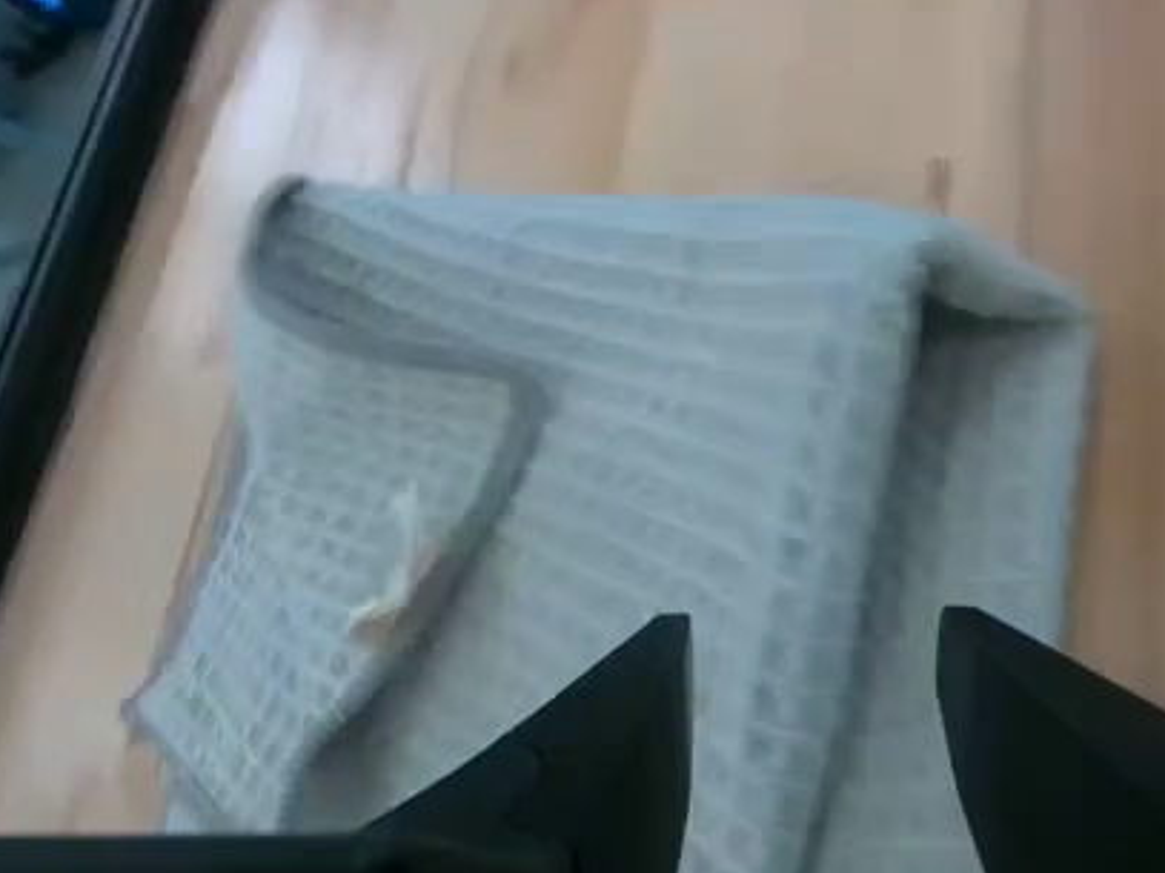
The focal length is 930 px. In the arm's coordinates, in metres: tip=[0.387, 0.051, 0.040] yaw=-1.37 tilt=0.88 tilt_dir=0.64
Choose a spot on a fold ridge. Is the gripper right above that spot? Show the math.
Fold ridge: at (802, 671)
Where the gripper would land: (920, 713)
Gap right in the picture ≈ -0.014 m
Gap up in the picture ≈ 0.005 m
Picture right, in the arm's axes = (cos(yaw), sin(yaw)) = (cos(-1.37), sin(-1.37)) = (0.199, -0.980)
Picture up, in the arm's axes = (-sin(yaw), cos(yaw)) = (0.980, 0.199)
Move = gap right · picture right + gap up · picture up = -0.014 · (0.199, -0.980) + 0.005 · (0.980, 0.199) = (0.002, 0.015) m
Goal = tip + move = (0.387, 0.051) + (0.002, 0.015) = (0.389, 0.066) m
Length of the move = √(0.002² + 0.015²) = 0.015 m
Lined up (within 0.02 m)? 0.015 < 0.02, so yes
